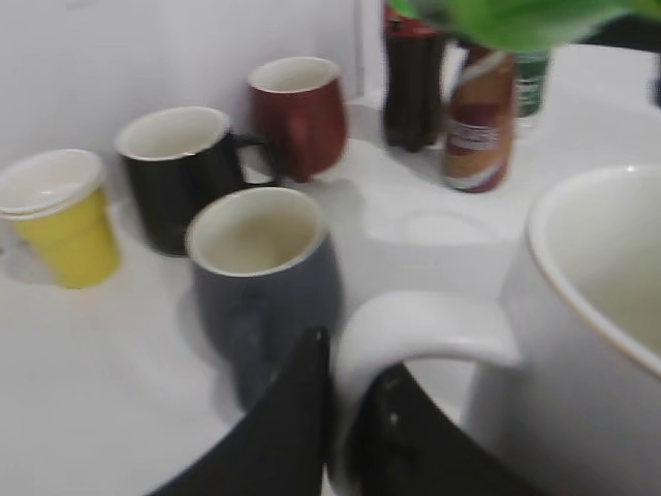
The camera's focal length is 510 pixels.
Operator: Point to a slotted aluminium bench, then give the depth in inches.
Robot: Can't see any slotted aluminium bench
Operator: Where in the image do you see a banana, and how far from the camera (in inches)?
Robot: Not found
Operator: Can you see the black mug?
Robot: Yes
Operator: Work out how far pixel (342, 37) is from pixel (617, 412).
Robot: 21.0 inches
Operator: What's the camera depth reading for pixel (384, 451)?
Robot: 2.8 inches
